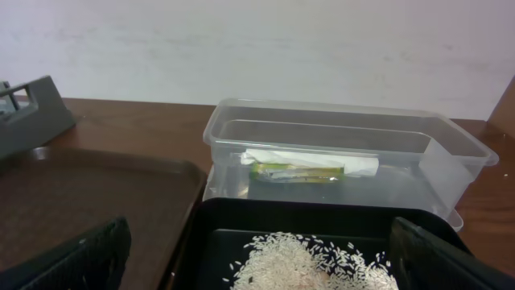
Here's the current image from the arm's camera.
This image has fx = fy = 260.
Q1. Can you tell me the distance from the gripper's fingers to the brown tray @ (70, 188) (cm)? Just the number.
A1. 35.7

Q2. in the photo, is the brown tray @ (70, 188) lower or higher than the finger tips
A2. higher

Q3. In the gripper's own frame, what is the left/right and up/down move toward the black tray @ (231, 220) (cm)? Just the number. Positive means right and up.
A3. (-2.8, -13.3)

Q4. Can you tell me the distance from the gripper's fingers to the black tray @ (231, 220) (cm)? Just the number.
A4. 21.4

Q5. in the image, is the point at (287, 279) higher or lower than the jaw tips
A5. lower

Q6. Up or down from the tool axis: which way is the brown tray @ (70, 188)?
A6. down

